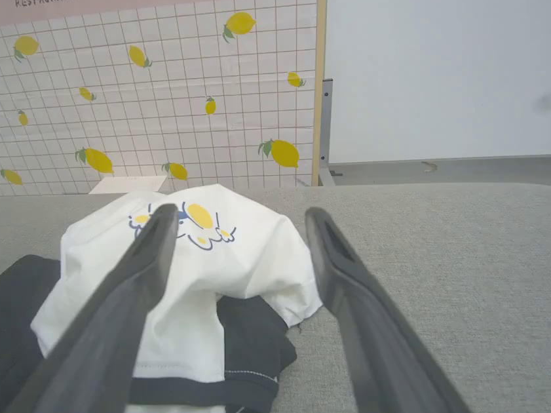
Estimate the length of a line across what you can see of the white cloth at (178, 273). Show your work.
Actual span: about 12.3 cm
Edge pixels: (171, 376), (185, 190)
Span in the image = sqrt((185 - 171)^2 + (376 - 190)^2) = 187 px
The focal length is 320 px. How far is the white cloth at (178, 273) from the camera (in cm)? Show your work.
Distance = focal length * actual span / span in the image = 320 * 12.3 / 187 = 21.0 cm
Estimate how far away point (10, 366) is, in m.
0.239
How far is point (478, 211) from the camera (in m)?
0.368
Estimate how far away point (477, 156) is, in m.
1.060
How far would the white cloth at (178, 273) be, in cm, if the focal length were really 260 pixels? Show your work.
Distance = focal length * actual span / span in the image = 260 * 12.3 / 187 = 17.1 cm
